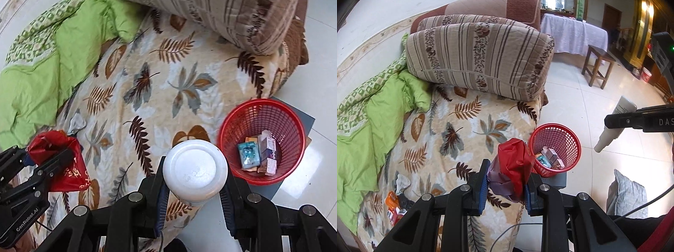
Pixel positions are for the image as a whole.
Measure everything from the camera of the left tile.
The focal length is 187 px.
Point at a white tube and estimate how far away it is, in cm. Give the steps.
Pixel: (195, 172)
Edge pixels: (170, 189), (221, 151)
Apparent size = sqrt((221 - 170)^2 + (189 - 151)^2) = 64 px
Actual size ≈ 3.0 cm
Depth = focal length * actual size / apparent size = 187 * 3.0 / 64 = 8.8 cm
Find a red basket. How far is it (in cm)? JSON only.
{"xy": [262, 112], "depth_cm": 48.2}
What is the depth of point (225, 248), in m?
0.65
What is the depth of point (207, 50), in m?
0.58
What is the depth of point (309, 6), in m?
1.07
